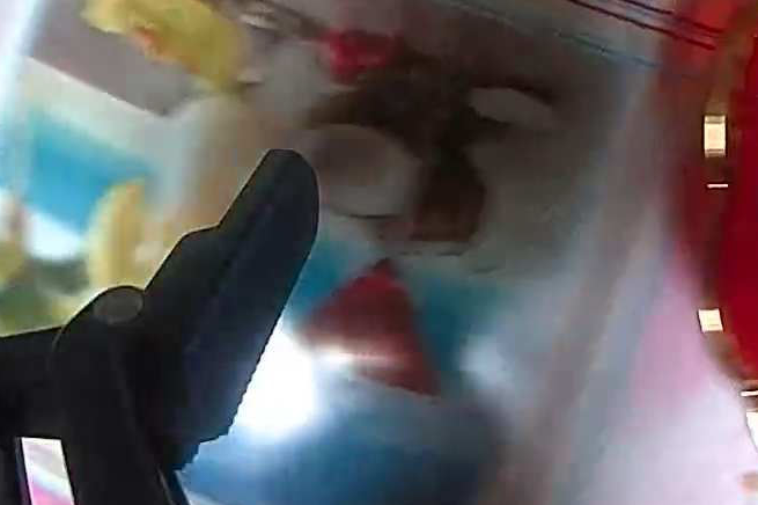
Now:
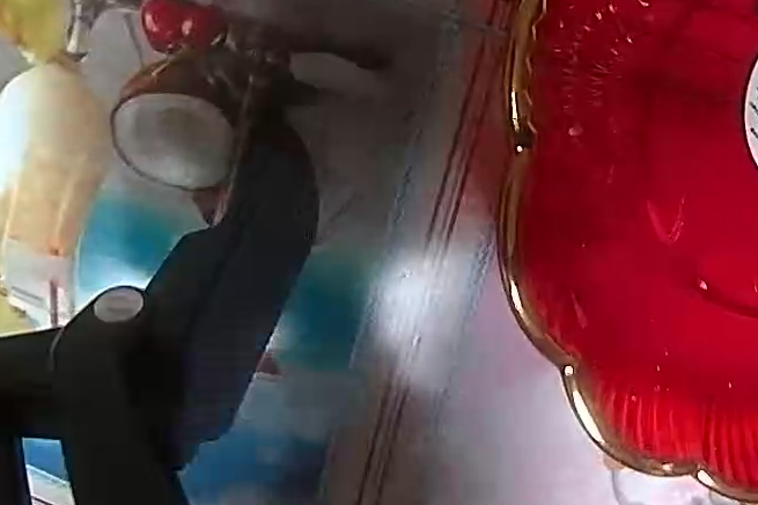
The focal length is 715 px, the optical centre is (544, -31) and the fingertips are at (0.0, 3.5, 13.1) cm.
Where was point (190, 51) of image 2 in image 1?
[371, 84]
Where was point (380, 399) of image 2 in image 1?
[540, 421]
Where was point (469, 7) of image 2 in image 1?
[643, 45]
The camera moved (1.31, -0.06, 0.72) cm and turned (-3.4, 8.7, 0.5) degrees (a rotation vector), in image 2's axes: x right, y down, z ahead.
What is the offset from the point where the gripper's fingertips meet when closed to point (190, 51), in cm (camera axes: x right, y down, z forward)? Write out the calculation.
Match in image 1: (371, 84)
Lens distortion: too large to triangulate
Depth by eye ≈ 12.3 cm
Right of the camera ≈ -6.7 cm
Down from the camera ≈ 1.6 cm
Offset = (right, down, depth) - fingertips = (-6.7, 1.6, 12.3) - (0.0, 3.5, 13.1) = (-6.7, -1.9, -0.8) cm
Between the fingers? no
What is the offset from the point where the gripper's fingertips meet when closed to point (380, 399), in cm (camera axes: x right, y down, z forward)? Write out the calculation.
Match in image 1: (540, 421)
Lens distortion: too large to triangulate
Depth by eye ≈ 12.3 cm
Right of the camera ≈ -3.3 cm
Down from the camera ≈ 8.7 cm
Offset = (right, down, depth) - fingertips = (-3.3, 8.7, 12.3) - (0.0, 3.5, 13.1) = (-3.3, 5.2, -0.8) cm
Between the fingers? no
